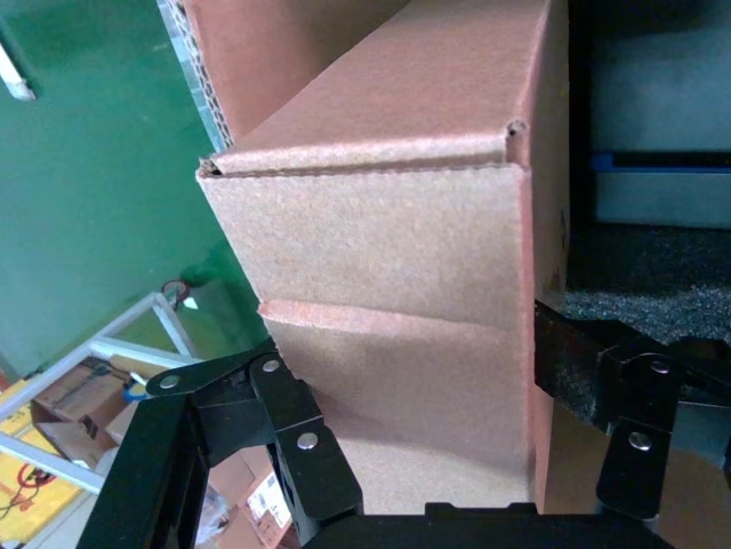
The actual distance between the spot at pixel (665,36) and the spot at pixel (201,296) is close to 192.6 cm.
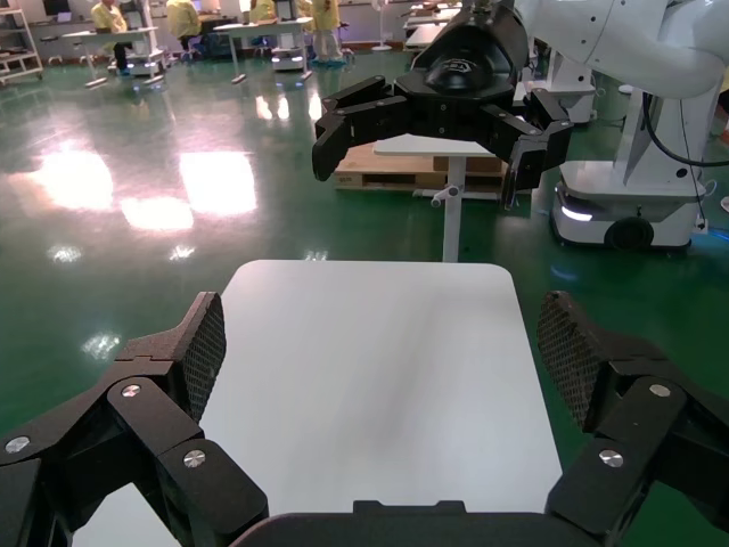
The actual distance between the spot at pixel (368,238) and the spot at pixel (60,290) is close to 143.3 cm.
